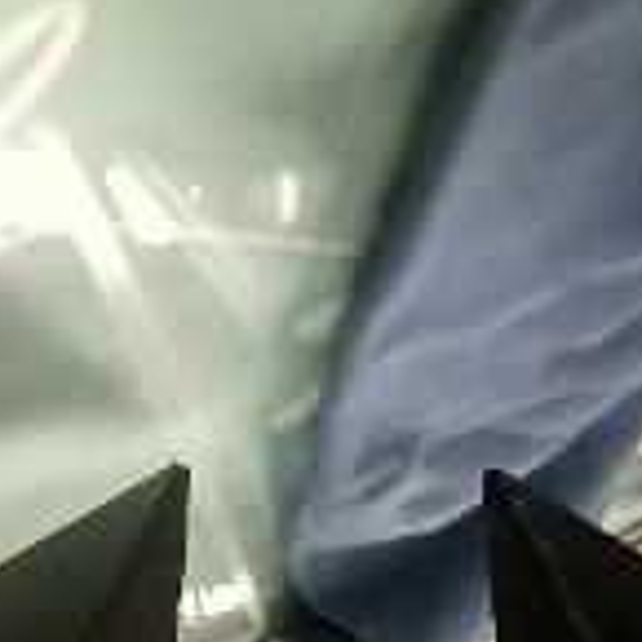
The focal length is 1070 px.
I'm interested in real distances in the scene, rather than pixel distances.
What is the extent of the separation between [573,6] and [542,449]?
176mm

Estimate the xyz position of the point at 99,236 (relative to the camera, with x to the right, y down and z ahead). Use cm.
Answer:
(-2.8, -1.1, 13.8)

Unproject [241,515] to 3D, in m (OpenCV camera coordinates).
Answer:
(-0.017, 0.043, 0.234)

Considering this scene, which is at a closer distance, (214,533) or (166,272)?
(166,272)

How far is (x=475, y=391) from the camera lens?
0.262 meters

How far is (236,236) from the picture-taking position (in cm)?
15.6

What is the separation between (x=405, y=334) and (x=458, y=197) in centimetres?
3.6

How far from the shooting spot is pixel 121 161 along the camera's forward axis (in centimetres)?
13.0

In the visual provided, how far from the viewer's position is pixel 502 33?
16.1cm

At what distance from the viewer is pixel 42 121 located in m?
0.119

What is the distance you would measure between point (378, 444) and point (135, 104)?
13.7 centimetres

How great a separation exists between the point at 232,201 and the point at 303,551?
140 millimetres

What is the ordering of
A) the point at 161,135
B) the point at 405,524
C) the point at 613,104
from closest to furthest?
the point at 161,135 < the point at 613,104 < the point at 405,524

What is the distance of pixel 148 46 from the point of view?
0.120m

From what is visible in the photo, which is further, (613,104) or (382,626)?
(382,626)

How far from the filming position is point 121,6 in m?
0.114

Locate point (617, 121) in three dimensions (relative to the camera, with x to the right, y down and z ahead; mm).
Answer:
(58, -39, 208)

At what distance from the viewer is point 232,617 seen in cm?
28.1

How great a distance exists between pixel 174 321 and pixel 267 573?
12.8cm

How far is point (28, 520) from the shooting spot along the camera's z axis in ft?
0.591

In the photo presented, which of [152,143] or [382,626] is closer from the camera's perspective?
[152,143]

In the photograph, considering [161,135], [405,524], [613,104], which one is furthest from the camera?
[405,524]

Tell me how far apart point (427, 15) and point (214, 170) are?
0.119ft
